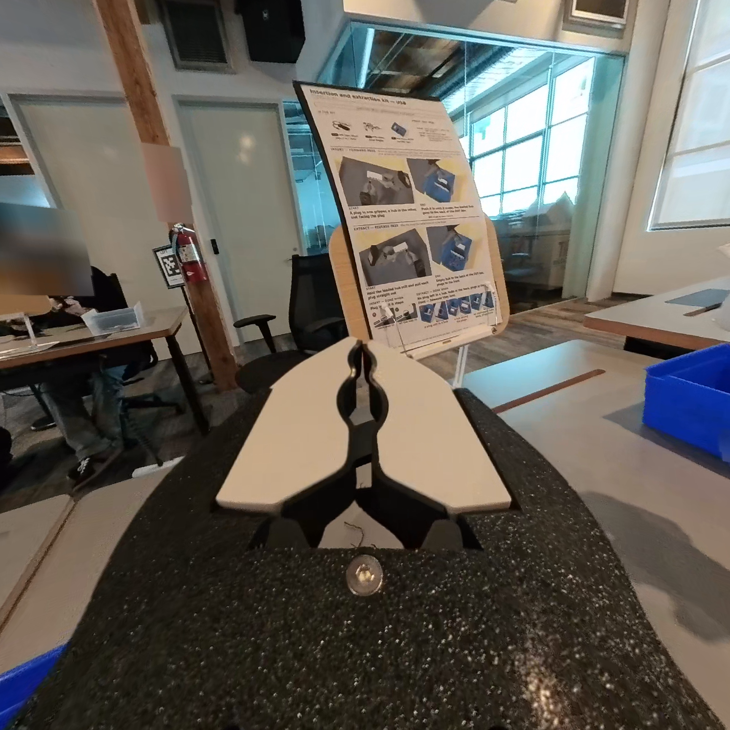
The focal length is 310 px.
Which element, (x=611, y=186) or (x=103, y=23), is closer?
(x=103, y=23)

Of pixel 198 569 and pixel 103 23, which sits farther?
pixel 103 23

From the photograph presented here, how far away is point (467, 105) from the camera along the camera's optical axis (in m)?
4.788

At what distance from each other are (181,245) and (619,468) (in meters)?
2.402

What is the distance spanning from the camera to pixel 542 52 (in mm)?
2718

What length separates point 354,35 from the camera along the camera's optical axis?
8.606ft

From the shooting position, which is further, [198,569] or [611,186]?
[611,186]

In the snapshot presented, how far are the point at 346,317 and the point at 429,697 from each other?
43.8 centimetres

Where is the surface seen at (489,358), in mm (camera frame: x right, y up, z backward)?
(1045, 56, -2569)

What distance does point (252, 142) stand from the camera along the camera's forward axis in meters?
3.186

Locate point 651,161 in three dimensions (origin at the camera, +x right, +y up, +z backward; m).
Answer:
(3.064, 2.170, -3.271)

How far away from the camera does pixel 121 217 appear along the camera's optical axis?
2.956 metres

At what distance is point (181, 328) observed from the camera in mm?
3486

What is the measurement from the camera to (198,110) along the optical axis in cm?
293.7

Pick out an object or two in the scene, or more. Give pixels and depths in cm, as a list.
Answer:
- blue bin (695, 399): 44.2 cm
- sheet (399, 213): 49.1 cm

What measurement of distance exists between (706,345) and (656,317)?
0.176 m

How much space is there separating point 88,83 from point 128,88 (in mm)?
1477

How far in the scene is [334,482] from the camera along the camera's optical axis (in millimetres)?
68
